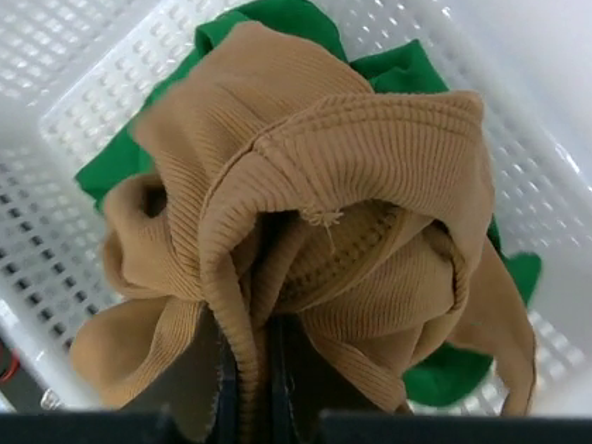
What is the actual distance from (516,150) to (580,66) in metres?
0.116

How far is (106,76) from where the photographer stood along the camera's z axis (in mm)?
356

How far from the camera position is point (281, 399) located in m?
0.084

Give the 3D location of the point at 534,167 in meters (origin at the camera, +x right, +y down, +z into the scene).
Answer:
(0.106, -0.024, 0.253)

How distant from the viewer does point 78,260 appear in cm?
33.3

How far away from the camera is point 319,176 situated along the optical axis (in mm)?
111

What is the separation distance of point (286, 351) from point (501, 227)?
237 mm

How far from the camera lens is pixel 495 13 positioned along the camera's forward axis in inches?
13.21

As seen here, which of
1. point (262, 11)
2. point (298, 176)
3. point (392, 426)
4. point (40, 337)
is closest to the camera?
point (392, 426)

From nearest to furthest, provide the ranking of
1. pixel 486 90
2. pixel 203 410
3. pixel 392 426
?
pixel 392 426
pixel 203 410
pixel 486 90

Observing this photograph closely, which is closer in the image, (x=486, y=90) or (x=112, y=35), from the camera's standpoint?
(x=486, y=90)

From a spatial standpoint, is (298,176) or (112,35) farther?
(112,35)

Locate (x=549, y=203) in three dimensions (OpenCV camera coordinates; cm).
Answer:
(11.7, -0.8, 26.3)

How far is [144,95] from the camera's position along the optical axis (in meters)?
0.355

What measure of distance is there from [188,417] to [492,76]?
8.33 inches

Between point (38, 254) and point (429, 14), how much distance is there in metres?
0.242

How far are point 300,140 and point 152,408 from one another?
0.059 m

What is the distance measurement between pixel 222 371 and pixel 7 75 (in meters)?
0.303

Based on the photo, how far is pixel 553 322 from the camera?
27.8 cm

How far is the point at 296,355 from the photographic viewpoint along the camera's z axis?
0.330 feet

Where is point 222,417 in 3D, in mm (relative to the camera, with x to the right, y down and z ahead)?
(-10, 27, 75)

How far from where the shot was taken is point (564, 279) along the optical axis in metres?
0.282

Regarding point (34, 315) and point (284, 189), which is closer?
point (284, 189)
